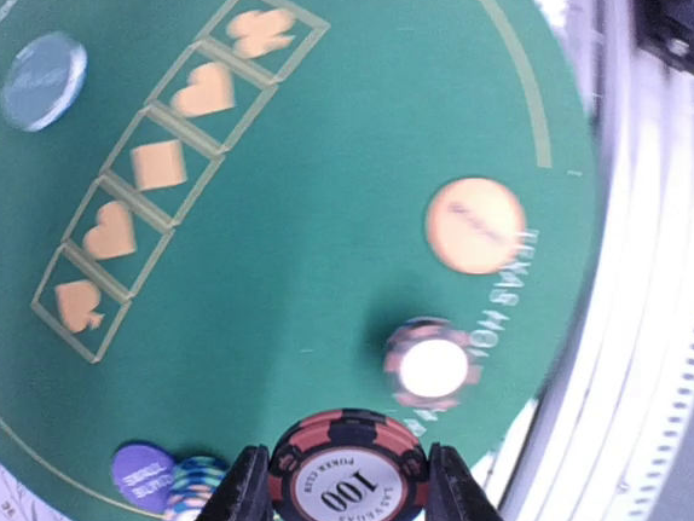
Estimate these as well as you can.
Q: From the camera, how far is the spot at pixel (79, 45) in m? Round it. Just the number.
A: 0.19
Q: How far does the camera sit from the spot at pixel (90, 134) in m? Round it. Just the number.
A: 0.19
Q: which is deeper the spot at pixel (23, 260) or the spot at pixel (388, 495)
A: spot at pixel (23, 260)
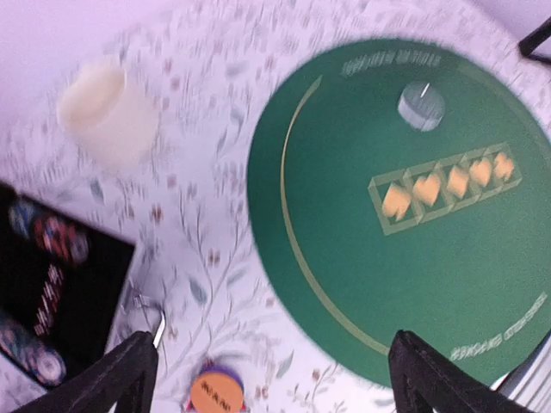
Q: From the camera, how far is the spot at pixel (85, 132) in m? Round it. Just the number.
A: 0.24
Q: How far does the camera sit from the spot at pixel (46, 31) in m? Round it. Just the number.
A: 0.29
Q: which is deeper the spot at pixel (103, 38) or the spot at pixel (368, 194)
A: spot at pixel (103, 38)
